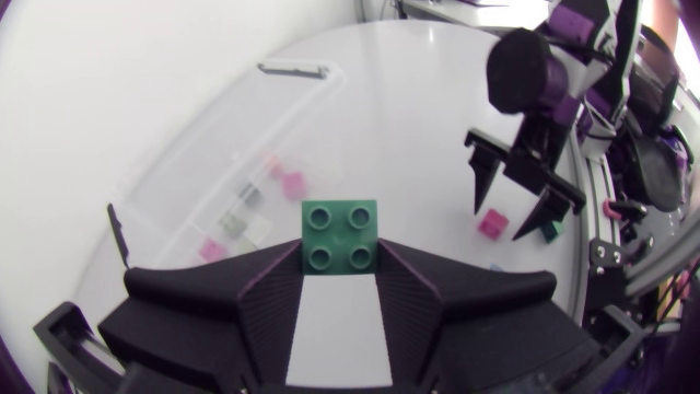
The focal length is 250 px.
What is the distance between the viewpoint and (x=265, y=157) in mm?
192

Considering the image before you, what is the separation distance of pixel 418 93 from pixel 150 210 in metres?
0.518

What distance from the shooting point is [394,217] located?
0.321 meters

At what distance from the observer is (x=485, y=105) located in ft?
1.387

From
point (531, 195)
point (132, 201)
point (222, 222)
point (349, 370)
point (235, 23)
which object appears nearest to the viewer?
point (222, 222)

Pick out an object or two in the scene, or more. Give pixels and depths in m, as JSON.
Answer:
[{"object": "green brick", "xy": [340, 234], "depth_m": 0.094}, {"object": "container", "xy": [193, 180], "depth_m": 0.307}]

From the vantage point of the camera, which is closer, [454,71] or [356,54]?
[454,71]

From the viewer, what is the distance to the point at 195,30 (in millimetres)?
509

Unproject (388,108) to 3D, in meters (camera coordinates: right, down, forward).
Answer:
(0.095, -0.135, 0.461)

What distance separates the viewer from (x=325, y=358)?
0.738ft

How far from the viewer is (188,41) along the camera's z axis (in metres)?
0.507

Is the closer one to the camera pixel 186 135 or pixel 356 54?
pixel 186 135

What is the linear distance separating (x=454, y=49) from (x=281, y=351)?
75.8 centimetres

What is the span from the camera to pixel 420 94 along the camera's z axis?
1.553 feet

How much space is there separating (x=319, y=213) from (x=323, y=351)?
22.7 centimetres

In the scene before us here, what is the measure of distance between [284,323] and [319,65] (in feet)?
0.870

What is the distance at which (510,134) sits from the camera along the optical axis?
0.367m

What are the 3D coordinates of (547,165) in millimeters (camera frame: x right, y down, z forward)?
(199, -12, 176)
